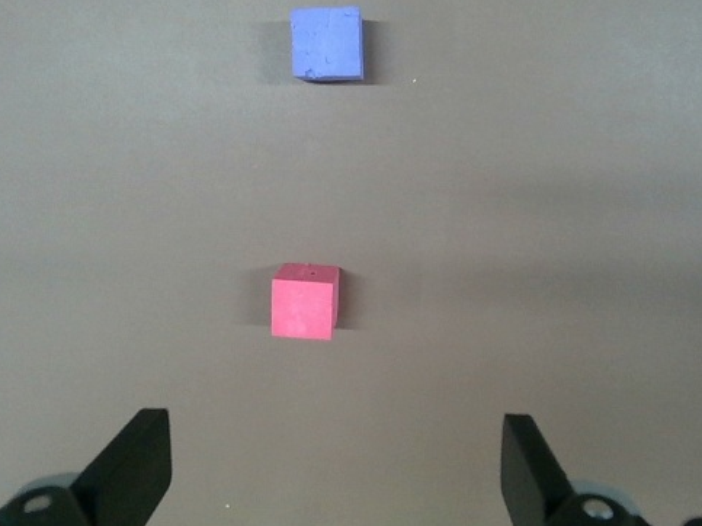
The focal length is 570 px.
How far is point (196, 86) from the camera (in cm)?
56.8
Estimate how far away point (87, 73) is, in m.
0.57
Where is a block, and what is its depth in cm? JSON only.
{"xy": [324, 34], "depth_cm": 50.0}
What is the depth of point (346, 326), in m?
0.61
